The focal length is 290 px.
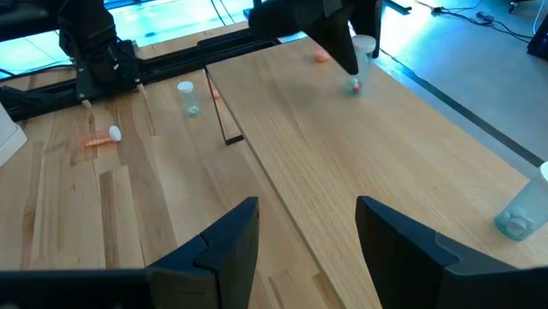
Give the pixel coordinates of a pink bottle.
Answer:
(323, 57)

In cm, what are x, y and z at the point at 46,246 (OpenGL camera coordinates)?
(-30.1, -12.2, -39.3)

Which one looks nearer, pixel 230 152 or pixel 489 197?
pixel 489 197

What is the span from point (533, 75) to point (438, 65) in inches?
23.69

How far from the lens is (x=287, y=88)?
0.349m

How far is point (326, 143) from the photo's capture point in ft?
0.936

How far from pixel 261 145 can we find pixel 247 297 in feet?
0.684

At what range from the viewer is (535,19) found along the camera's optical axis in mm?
2358

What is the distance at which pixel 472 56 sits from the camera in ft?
6.930

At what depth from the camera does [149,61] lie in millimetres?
658

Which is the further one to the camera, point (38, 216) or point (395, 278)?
point (38, 216)

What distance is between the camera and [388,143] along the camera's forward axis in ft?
0.921

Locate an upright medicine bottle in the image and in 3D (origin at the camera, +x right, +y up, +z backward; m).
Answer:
(355,77), at (0.092, 0.086, -0.326)

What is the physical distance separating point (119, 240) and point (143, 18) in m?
2.780

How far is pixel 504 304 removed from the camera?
1.67 inches

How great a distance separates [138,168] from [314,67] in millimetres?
319

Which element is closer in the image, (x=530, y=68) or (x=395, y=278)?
(x=395, y=278)

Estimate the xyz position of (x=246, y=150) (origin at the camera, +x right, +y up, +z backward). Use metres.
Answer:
(-0.045, 0.006, -0.488)

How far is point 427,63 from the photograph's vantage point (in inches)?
81.96
